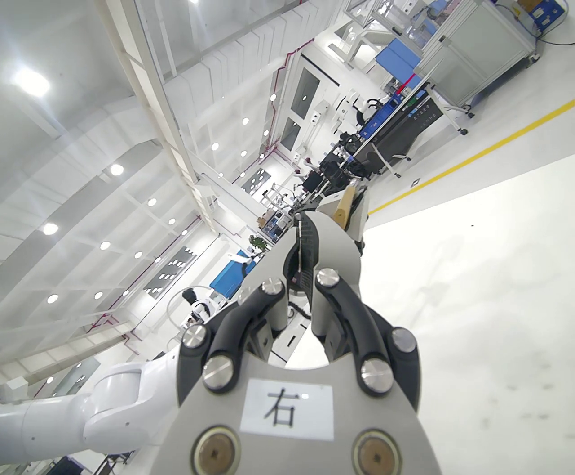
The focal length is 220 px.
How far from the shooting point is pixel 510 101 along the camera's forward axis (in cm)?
169.4

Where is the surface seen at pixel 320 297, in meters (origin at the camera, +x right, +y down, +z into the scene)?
(0.012, 0.028, 0.086)

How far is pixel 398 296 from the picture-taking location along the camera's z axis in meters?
0.396

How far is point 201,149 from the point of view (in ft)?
14.537

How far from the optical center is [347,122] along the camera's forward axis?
424.0 cm

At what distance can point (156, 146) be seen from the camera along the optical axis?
344.0 cm

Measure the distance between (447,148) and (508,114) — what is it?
2.144ft

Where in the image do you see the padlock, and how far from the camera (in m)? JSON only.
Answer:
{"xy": [346, 208], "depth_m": 0.173}

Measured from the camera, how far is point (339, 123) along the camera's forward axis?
4.392 meters

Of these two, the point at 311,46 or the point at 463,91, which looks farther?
the point at 311,46

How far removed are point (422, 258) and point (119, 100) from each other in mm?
3692

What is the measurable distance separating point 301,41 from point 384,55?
1768mm

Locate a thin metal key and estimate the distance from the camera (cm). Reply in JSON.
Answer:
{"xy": [300, 248], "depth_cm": 11.9}

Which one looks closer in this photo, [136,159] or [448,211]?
[448,211]

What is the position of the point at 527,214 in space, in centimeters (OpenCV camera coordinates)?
(31.8, -1.4, 27.0)

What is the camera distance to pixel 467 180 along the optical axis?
1604 mm

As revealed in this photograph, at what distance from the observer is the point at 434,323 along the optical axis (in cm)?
29.4

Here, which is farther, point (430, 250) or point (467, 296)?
point (430, 250)

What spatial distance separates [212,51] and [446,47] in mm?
3118
